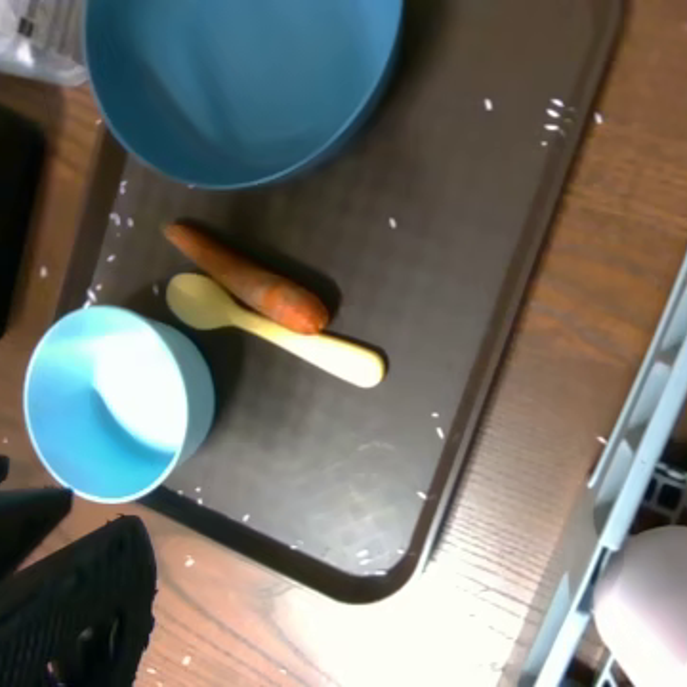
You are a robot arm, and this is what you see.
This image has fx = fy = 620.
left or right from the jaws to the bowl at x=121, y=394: Left.
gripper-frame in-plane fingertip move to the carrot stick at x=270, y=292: 9.8 centimetres to the left; 5.5 centimetres down.
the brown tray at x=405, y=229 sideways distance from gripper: 1.9 centimetres to the left.
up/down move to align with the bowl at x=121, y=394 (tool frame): 13.5 centimetres down.
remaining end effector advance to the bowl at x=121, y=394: 29.2 centimetres.
